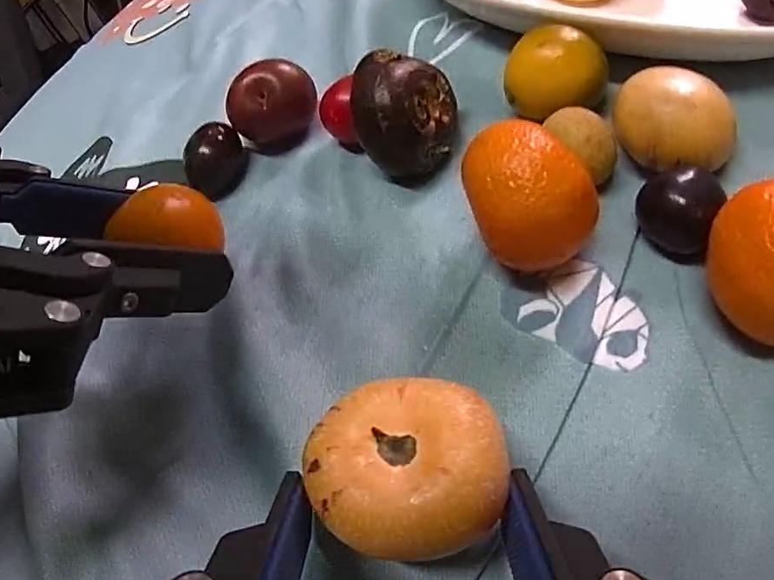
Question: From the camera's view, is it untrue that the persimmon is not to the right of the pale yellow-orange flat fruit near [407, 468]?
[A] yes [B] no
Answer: B

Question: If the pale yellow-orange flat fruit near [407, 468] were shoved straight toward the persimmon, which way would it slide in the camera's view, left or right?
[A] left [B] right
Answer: A

